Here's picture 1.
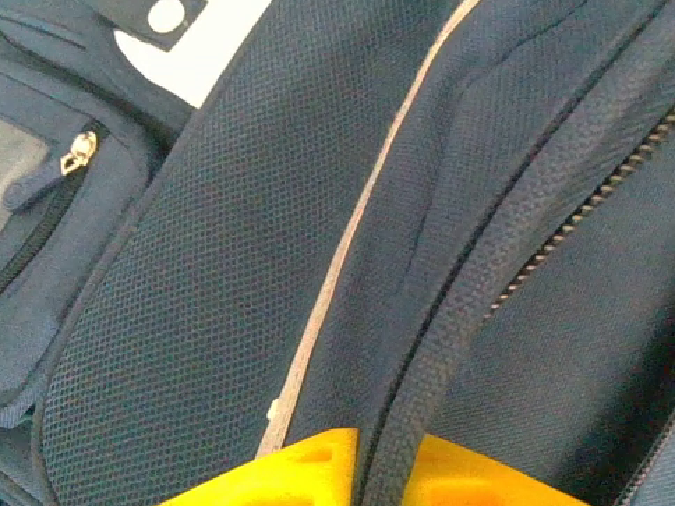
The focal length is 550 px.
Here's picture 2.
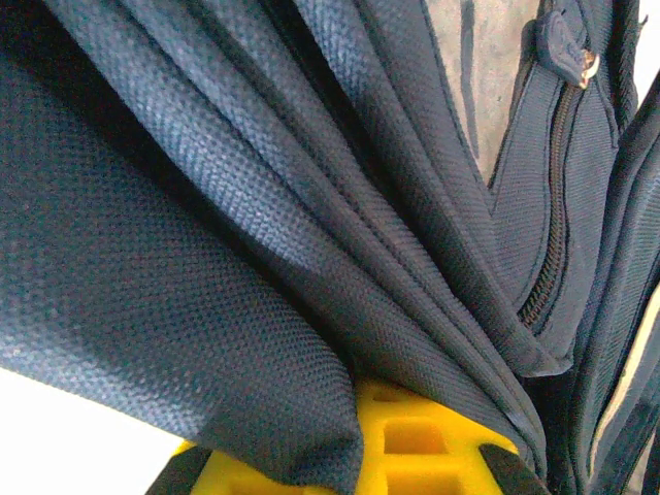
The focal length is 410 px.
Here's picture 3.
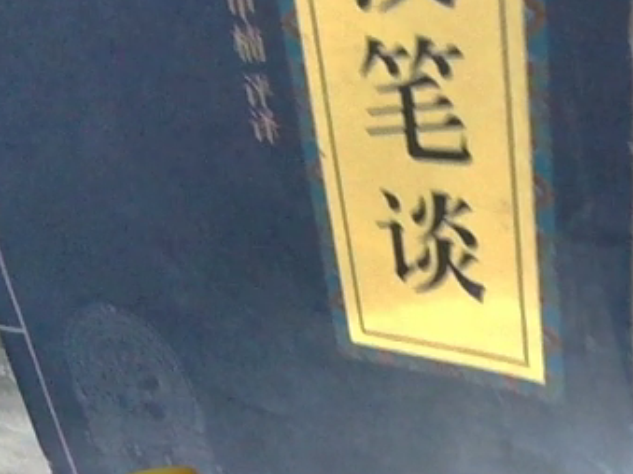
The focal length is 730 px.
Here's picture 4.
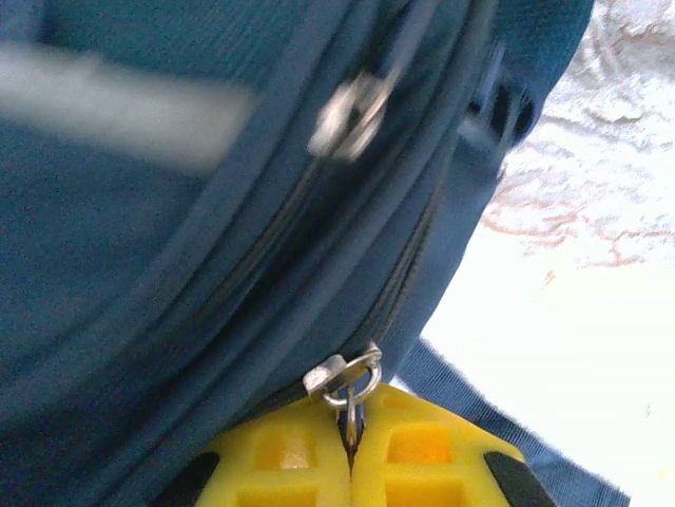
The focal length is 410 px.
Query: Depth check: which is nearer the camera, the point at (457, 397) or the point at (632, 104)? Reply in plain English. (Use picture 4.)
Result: Should be the point at (457, 397).
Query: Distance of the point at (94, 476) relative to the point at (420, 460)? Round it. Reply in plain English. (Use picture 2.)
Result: That's roughly 12 cm.
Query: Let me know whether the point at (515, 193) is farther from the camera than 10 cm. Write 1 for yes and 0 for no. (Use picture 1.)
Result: 0
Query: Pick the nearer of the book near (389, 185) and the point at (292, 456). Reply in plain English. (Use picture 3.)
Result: The book near (389, 185).
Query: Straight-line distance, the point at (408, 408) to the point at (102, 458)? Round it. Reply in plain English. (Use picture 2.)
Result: That's roughly 11 cm.
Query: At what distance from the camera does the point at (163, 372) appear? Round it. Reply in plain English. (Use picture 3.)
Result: Its depth is about 15 cm.
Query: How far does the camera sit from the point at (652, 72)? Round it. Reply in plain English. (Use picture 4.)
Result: Around 27 cm.
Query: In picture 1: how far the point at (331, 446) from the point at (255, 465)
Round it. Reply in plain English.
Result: It's about 1 cm.
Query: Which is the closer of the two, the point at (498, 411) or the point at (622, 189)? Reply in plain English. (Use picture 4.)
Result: The point at (498, 411) is closer.
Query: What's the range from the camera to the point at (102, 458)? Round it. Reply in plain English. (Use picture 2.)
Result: It's about 13 cm away.
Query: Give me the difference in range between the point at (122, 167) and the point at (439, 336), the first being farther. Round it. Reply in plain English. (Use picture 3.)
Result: I'd say 2 cm.
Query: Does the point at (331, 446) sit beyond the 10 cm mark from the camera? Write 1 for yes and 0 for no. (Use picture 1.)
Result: 0
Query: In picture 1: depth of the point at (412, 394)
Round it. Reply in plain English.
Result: That's 6 cm.
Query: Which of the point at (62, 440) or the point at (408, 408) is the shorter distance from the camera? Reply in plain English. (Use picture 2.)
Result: The point at (408, 408) sits closer.
